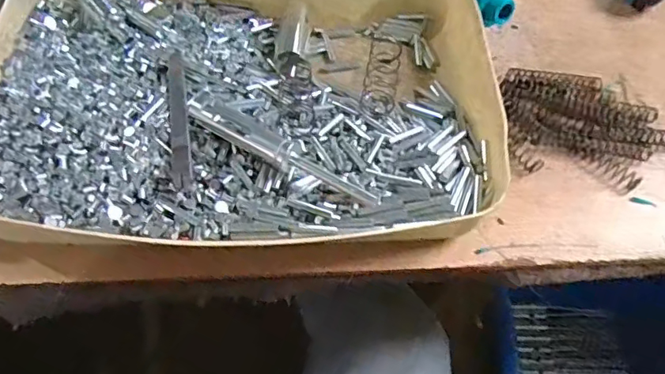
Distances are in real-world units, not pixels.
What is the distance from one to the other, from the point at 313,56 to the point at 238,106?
0.096 m

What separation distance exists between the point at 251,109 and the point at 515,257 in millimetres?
198

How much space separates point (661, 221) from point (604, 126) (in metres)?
0.078

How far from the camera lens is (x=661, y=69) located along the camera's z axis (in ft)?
1.457

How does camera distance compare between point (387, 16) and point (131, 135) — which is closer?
point (131, 135)

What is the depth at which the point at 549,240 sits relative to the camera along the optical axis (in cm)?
35.4

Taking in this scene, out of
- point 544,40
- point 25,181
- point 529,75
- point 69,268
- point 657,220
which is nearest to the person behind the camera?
point 25,181

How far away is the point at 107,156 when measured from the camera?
1.016ft

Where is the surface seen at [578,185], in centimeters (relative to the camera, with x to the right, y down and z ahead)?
(17.0, -0.1, 37.8)

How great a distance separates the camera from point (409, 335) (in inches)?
18.72

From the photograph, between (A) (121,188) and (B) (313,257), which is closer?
(A) (121,188)

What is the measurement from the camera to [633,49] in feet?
1.498

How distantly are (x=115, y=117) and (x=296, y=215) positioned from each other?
135 mm

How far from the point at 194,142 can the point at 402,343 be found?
0.882 ft

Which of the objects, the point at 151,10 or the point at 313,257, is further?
the point at 151,10

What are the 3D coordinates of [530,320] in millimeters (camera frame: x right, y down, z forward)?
(220, 150, 599)

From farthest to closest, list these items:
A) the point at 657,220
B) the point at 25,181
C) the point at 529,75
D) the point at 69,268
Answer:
1. the point at 529,75
2. the point at 657,220
3. the point at 69,268
4. the point at 25,181

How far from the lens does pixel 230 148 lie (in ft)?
1.074

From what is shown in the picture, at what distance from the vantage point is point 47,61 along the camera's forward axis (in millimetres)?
366

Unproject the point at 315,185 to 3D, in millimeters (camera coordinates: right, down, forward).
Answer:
(-11, -1, 320)

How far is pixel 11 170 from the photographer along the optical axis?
0.292 meters

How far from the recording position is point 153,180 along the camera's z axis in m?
0.302

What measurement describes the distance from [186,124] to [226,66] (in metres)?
0.083
